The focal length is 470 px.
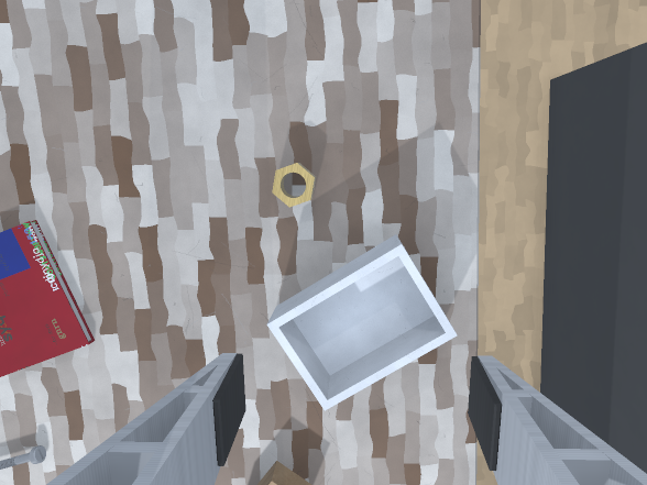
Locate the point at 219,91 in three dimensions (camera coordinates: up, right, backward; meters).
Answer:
(0.125, -0.086, -0.387)

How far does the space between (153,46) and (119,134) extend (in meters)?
0.078

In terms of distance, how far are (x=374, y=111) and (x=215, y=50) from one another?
139 mm

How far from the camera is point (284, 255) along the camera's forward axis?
16.11 inches

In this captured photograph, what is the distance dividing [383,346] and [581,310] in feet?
2.354

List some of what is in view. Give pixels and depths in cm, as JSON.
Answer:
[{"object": "tray", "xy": [360, 323], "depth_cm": 41.3}, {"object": "nut", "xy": [282, 191], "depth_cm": 38.2}, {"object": "bolt", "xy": [31, 456], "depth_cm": 44.3}, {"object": "book", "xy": [12, 306], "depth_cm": 42.3}]

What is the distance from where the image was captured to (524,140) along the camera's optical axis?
1073 mm

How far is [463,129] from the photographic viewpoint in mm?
380

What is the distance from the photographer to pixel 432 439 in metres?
0.432

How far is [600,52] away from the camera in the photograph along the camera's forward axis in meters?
1.027

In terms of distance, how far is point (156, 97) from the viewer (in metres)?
0.391

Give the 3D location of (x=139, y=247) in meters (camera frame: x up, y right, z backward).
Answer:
(-0.005, -0.161, -0.416)

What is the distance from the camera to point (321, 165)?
0.393m

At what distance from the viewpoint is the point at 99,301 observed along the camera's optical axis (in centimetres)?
42.8
